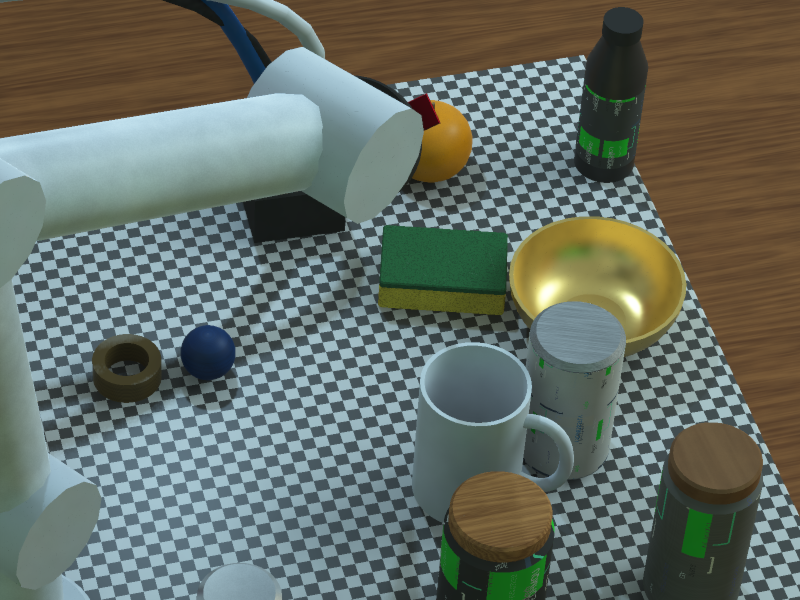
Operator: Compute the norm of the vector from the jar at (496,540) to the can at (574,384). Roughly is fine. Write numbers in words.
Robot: Sixteen centimetres
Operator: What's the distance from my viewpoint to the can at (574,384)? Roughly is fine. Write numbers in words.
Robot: One hundred ninety-six centimetres
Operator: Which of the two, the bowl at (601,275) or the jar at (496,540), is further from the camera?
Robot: The bowl
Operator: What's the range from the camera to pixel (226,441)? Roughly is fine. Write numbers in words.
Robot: Two hundred five centimetres
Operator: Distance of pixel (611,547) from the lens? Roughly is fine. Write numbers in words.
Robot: Two hundred centimetres
